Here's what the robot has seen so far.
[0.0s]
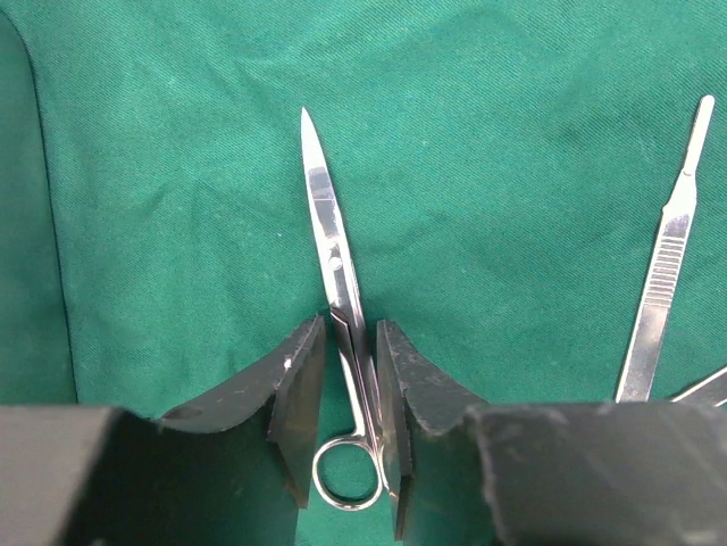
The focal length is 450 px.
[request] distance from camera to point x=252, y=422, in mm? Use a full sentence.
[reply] Point x=252, y=422 lies at roughly 68 millimetres from the camera.
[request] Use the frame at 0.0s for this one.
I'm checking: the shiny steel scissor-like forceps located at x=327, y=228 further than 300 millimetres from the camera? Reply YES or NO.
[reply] NO.
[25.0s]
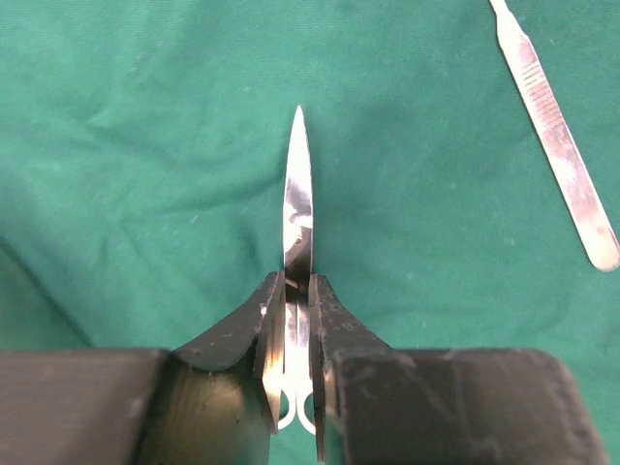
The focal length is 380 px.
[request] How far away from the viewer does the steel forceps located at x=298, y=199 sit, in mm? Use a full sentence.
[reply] The picture puts the steel forceps located at x=298, y=199 at a depth of 142 millimetres.
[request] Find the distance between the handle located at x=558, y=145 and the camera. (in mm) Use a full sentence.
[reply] Looking through the camera, the handle located at x=558, y=145 is about 134 millimetres away.
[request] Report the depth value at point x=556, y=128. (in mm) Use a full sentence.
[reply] Point x=556, y=128 sits 132 millimetres from the camera.
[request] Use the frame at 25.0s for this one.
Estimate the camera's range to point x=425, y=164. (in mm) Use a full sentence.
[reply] Point x=425, y=164 is at a depth of 139 millimetres.
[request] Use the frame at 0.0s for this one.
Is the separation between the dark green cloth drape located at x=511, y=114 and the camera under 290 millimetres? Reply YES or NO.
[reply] YES.
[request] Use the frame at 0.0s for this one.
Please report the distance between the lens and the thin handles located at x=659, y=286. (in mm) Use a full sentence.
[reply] Looking through the camera, the thin handles located at x=659, y=286 are about 143 millimetres away.
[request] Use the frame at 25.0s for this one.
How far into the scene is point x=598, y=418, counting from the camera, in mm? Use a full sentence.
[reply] Looking through the camera, point x=598, y=418 is about 159 millimetres away.
